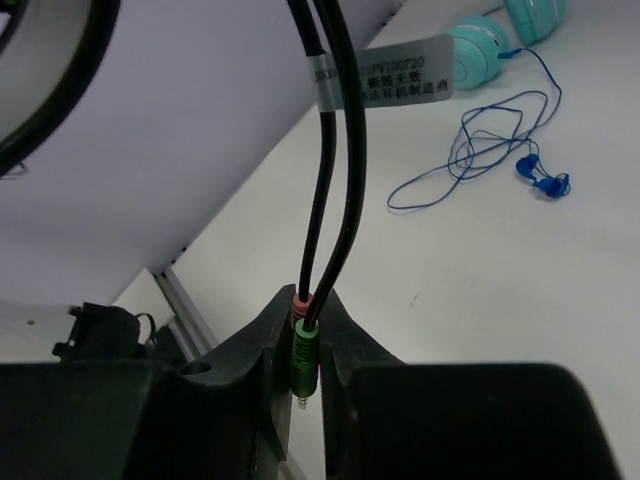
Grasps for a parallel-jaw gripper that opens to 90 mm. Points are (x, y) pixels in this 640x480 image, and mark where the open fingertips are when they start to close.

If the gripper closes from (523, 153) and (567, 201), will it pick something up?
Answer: Yes

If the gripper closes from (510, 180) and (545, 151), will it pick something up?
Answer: Yes

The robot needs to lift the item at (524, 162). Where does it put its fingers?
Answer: [[512, 161], [571, 197]]

